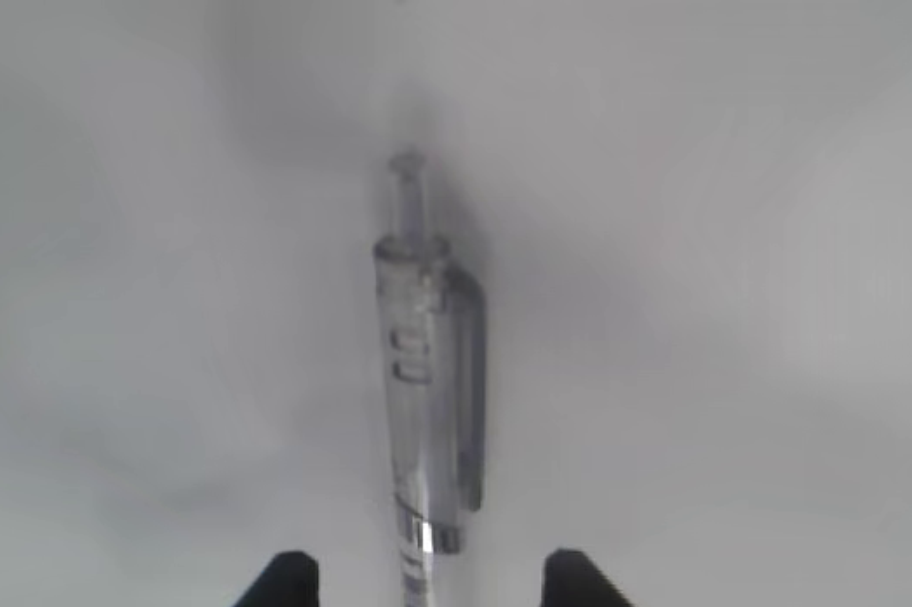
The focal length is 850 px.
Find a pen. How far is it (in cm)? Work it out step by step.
Position in the image: (432, 576)
Endpoints: (394, 495), (483, 488)
Apparent span = √((483 - 394)² + (495 - 488)²) = 89 px
Actual span ≈ 1.4 cm
Depth = focal length × actual span / apparent span = 850 × 1.4 / 89 = 13.4 cm
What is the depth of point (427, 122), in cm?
11.3
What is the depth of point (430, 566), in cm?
14.2
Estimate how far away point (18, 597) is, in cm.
14.7
